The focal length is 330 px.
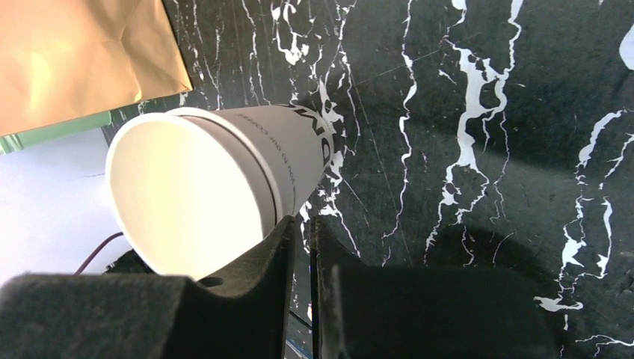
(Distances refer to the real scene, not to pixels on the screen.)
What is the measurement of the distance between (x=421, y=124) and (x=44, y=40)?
0.964 feet

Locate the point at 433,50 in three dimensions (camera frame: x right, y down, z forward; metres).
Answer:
(0.060, -0.069, 0.168)

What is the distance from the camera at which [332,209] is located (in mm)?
278

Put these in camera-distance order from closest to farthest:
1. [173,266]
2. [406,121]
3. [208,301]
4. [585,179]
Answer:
1. [208,301]
2. [585,179]
3. [173,266]
4. [406,121]

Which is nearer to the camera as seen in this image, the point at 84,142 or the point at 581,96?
the point at 581,96

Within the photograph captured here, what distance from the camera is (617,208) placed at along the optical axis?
0.144 m

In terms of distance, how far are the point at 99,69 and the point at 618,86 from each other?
0.348 metres

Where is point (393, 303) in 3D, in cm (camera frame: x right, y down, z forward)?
(0.7, 1.2, 3.1)

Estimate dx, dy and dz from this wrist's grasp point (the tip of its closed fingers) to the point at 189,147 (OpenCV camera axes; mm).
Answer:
(-58, -36, 16)

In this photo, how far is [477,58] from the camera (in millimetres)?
156

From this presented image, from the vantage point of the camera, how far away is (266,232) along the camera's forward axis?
0.448ft

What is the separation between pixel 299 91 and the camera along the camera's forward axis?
0.801ft

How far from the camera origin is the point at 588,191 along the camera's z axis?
149mm

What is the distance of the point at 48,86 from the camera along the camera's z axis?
0.843 ft

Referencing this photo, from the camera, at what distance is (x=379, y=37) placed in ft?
0.605

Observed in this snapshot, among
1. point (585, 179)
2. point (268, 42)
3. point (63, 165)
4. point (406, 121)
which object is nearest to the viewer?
point (585, 179)

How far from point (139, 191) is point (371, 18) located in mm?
156

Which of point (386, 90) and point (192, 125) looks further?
point (386, 90)

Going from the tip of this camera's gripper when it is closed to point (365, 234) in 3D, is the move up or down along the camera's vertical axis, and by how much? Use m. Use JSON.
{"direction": "down", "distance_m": 0.024}

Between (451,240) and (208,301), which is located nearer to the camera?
(208,301)

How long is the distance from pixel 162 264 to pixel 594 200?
0.215 meters

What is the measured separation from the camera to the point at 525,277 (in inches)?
7.35

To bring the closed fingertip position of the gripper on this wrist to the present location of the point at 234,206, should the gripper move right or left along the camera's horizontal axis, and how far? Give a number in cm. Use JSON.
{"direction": "left", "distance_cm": 3.6}

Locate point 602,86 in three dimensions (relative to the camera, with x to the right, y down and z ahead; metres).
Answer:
(0.116, -0.039, 0.130)

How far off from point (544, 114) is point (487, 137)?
0.028 metres

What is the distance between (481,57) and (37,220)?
0.848 m

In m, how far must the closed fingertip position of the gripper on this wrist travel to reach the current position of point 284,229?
0.026
